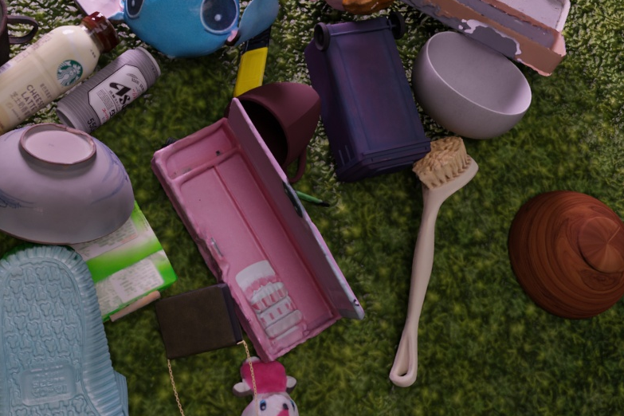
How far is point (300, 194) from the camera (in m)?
0.757
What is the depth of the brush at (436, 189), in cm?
76.7
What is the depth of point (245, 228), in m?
0.633
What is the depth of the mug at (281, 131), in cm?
76.1
